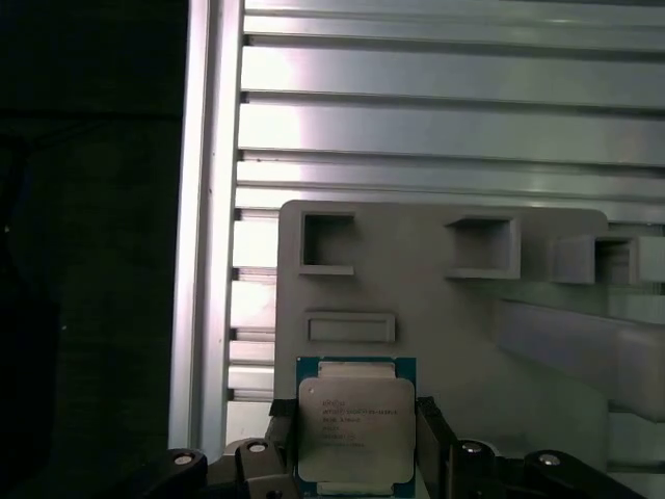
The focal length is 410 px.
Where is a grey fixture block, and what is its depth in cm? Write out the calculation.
Position in the image: (326, 326)
Endpoints: (306, 327), (394, 327)
Apparent size = 394 − 306 = 88 px
True size ≈ 5.5 cm
Depth = focal length × true size ÷ apparent size = 410 × 5.5 ÷ 88 = 25.6 cm
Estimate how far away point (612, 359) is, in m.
0.15
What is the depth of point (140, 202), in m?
1.12
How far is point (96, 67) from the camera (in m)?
1.13
